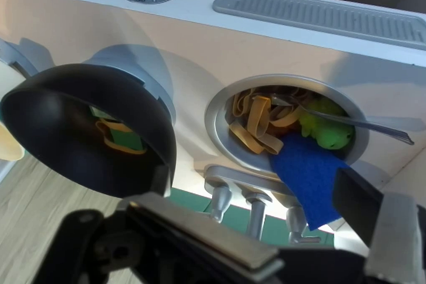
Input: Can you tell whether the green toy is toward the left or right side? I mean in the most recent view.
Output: Right.
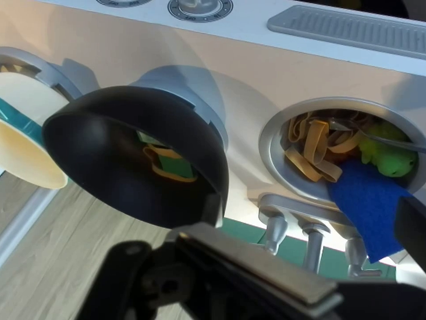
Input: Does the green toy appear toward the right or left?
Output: Right.
